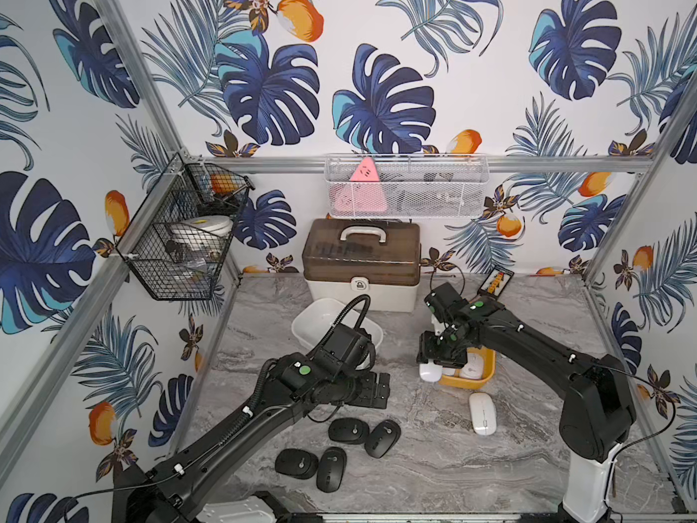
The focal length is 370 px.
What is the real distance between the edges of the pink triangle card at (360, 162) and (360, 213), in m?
0.119
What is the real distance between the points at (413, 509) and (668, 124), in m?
1.065
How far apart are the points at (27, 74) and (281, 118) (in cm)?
43.9
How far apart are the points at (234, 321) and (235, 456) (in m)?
0.745
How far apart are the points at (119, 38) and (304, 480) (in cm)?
98.1
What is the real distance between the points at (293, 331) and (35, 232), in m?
0.550
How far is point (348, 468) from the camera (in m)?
0.855
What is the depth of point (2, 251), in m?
0.521
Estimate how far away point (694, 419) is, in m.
0.834
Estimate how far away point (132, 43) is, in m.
0.747
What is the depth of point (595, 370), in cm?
52.6
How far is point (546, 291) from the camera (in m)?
1.206
